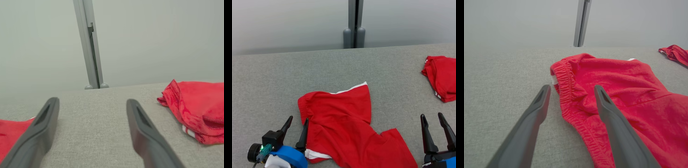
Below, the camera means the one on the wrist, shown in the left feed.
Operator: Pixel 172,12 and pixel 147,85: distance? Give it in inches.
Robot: 13.2
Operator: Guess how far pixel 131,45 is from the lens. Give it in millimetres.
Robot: 689
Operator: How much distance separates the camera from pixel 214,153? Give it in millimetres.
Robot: 233
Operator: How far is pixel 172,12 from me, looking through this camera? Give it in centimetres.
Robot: 63.5
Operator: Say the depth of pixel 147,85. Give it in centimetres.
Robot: 44.8
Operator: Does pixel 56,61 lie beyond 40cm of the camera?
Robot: yep
